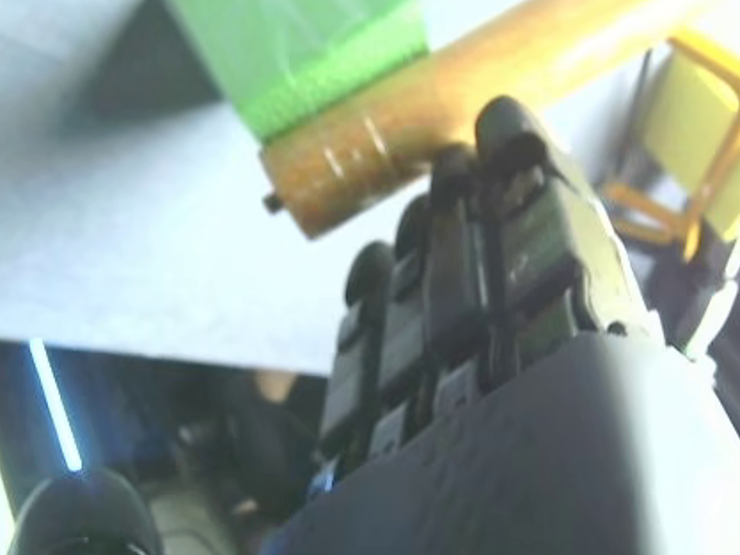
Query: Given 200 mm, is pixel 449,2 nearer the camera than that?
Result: No
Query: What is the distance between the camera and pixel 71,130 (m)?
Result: 0.210 m
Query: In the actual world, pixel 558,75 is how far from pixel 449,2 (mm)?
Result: 103 mm
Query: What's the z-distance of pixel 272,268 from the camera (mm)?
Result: 335 mm
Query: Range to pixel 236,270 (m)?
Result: 0.319 m
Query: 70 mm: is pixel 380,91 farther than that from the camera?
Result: Yes
